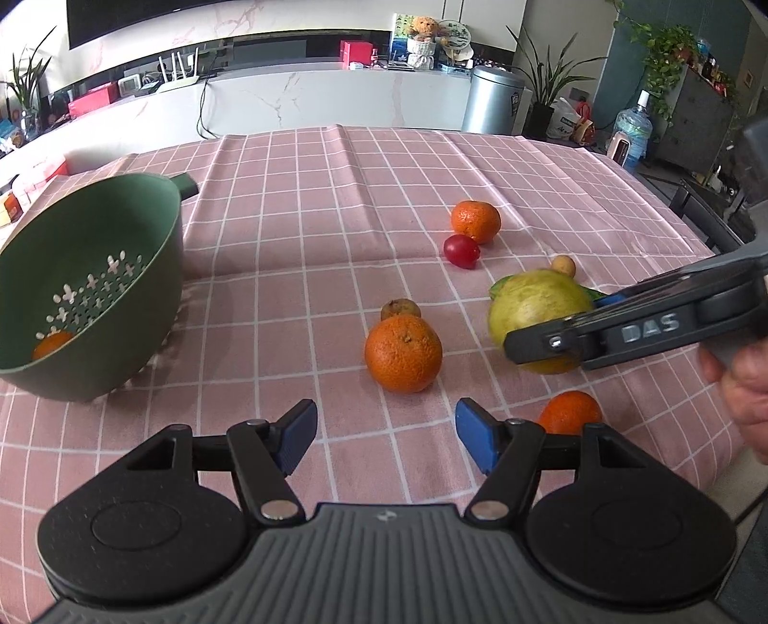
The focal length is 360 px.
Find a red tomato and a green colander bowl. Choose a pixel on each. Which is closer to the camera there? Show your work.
Red tomato: at (462, 252), depth ~ 29.6 cm
Green colander bowl: at (94, 267), depth ~ 25.2 cm
Comparison: 25.2 < 29.6
Answer: green colander bowl
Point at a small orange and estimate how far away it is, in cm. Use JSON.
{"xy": [569, 410], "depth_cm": 18.3}
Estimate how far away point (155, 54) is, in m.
1.09
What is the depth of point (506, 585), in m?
0.04
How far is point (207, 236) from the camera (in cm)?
30.4
